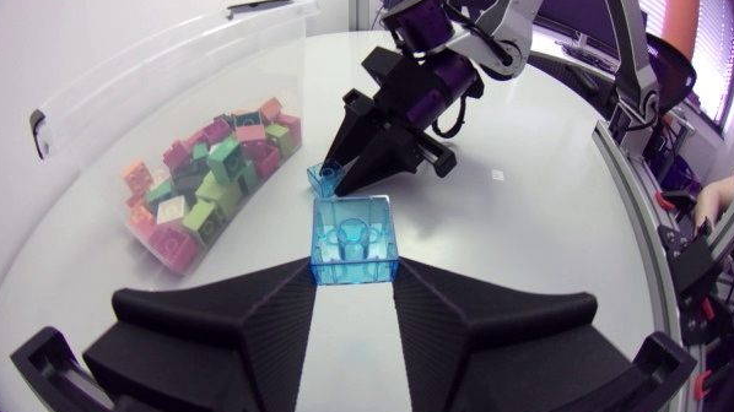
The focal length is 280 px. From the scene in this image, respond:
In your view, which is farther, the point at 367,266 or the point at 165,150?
the point at 165,150

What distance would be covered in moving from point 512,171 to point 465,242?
0.141 meters

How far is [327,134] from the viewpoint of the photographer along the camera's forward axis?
36.2cm

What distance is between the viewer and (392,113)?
26.2cm

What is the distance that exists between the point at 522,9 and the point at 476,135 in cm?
19.3

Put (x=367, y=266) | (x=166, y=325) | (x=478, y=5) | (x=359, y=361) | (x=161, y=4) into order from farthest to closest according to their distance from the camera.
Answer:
(x=478, y=5), (x=161, y=4), (x=359, y=361), (x=367, y=266), (x=166, y=325)

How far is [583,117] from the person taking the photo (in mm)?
460

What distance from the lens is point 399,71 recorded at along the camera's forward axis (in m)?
0.220

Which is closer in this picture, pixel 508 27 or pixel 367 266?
pixel 367 266

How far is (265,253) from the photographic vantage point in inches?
9.14

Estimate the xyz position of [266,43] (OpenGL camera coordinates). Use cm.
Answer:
(-8.6, 14.1, -20.1)

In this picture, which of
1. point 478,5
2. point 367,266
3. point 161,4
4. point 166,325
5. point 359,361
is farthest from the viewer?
point 478,5

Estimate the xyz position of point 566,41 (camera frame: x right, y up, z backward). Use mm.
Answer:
(1434, 1124, -1324)

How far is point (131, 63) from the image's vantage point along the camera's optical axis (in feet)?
0.638

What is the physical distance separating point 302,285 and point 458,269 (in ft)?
0.574

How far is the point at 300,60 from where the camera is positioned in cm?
26.2

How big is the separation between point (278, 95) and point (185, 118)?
0.116 metres

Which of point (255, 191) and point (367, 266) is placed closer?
point (367, 266)

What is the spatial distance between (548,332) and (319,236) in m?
0.086

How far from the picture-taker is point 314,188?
0.922ft

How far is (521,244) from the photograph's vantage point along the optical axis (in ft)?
0.791

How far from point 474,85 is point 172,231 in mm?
333

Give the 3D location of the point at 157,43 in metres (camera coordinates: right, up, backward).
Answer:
(-0.247, 0.189, -0.216)
